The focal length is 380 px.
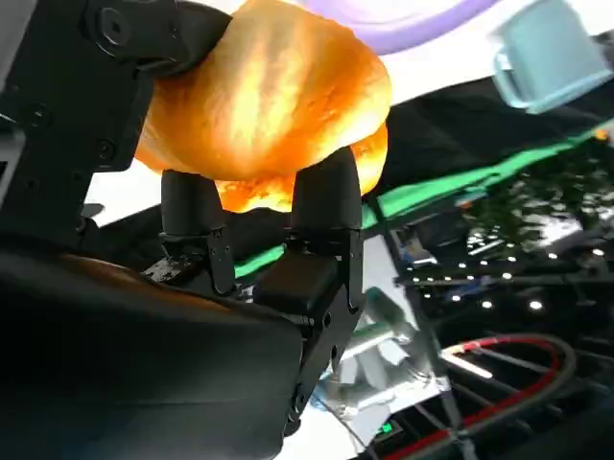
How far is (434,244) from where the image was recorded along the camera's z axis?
131.65 inches

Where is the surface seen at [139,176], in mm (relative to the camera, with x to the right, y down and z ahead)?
(-182, -62, 408)

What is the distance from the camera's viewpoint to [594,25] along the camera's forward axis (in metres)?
0.522

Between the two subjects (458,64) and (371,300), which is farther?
(371,300)

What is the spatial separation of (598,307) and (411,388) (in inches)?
168.66

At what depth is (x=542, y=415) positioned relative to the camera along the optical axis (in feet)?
11.305

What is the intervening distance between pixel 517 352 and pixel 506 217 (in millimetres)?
1866

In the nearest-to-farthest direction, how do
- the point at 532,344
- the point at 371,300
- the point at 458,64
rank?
the point at 458,64, the point at 371,300, the point at 532,344

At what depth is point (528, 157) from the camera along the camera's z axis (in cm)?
98.9

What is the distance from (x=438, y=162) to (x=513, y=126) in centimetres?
20.3

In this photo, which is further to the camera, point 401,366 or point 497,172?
point 401,366

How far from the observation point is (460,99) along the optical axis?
0.882 meters

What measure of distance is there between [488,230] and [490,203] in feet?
0.987

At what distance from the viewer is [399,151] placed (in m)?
0.875

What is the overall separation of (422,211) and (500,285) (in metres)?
4.390

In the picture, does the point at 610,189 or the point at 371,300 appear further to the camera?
the point at 610,189

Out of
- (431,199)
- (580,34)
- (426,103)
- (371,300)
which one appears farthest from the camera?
(371,300)

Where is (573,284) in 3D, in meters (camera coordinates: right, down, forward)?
(3.369, 0.646, 4.711)

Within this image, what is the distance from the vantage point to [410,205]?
1037 mm

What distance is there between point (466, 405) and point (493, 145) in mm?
4102

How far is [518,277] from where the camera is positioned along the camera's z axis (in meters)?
5.045

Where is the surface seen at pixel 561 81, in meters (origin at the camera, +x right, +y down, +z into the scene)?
(0.255, -0.152, 0.372)

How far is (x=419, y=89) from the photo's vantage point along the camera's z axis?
19.65 inches
